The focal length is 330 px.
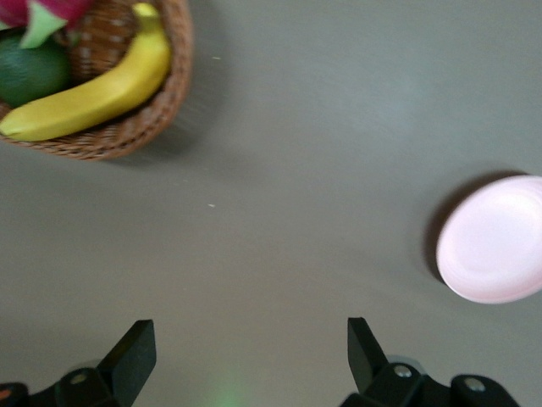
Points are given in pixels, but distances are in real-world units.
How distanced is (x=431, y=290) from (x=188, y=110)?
0.442 m

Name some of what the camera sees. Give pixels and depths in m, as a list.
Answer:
- yellow banana (94,94): 0.335 m
- pale pink plate (494,242): 0.469 m
- wicker basket (174,94): 0.327 m

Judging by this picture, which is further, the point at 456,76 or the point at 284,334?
the point at 284,334

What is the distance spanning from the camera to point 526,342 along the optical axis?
1.809ft

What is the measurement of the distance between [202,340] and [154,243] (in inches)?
7.36

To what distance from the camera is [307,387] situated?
1.895ft

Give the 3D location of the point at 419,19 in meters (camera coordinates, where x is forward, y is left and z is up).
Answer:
(0.369, -0.167, 0.210)

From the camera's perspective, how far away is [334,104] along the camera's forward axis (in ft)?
1.318

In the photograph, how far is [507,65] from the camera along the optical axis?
0.389 m

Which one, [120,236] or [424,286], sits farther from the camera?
[424,286]

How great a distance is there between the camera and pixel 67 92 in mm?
333

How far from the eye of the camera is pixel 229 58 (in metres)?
0.380

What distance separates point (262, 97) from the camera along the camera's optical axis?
39.7 centimetres

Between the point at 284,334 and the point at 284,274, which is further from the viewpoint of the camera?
the point at 284,334

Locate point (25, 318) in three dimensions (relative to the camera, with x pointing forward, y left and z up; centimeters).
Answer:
(50.6, 38.6, -17.7)

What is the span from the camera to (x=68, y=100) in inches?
13.03

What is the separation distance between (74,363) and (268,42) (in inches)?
22.90

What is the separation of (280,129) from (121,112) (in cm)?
18.4
